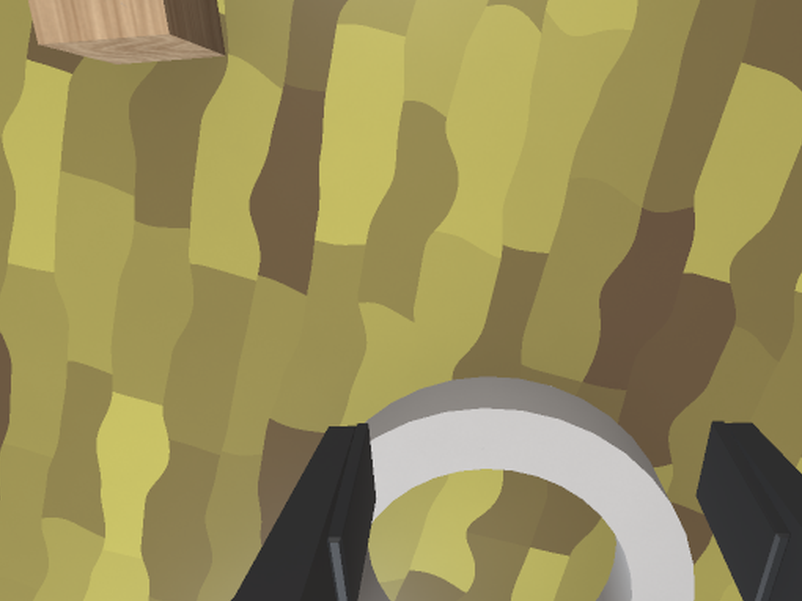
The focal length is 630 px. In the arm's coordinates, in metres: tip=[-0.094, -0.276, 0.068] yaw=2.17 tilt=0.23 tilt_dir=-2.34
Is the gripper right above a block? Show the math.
Block: at (125, 10)
Going straight down, the gripper lands at: (525, 359)
Gap right in the image ≈ -0.085 m
Gap up in the image ≈ 0.083 m
Image right, in the arm's axes = (cos(yaw), sin(yaw)) = (cos(2.17), sin(2.17)) = (-0.564, 0.826)
Image up, in the arm's axes = (-sin(yaw), cos(yaw)) = (-0.826, -0.564)
Move = gap right · image right + gap up · image up = -0.085 · (-0.564, 0.826) + 0.083 · (-0.826, -0.564) = (-0.021, -0.117) m
Target = tip + move = (-0.094, -0.276) + (-0.021, -0.117) = (-0.115, -0.393) m
Length of the move = √((-0.021)² + (-0.117)²) = 0.119 m
Lined up (within 0.02 m)? 0.119 ≥ 0.02, so no
